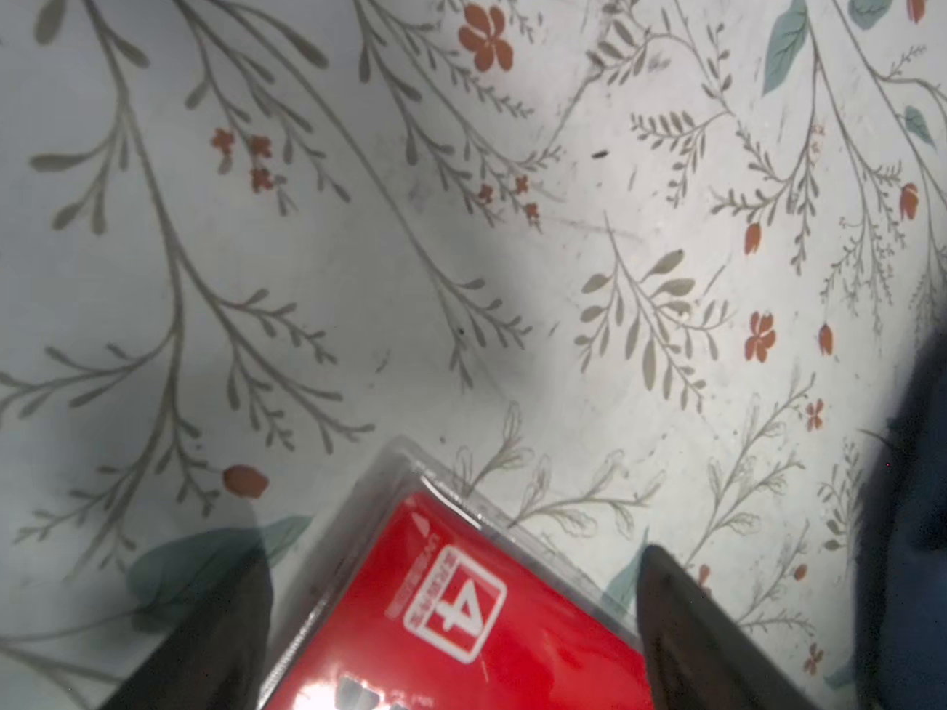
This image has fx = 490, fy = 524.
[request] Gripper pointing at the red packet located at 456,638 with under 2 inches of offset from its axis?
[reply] yes
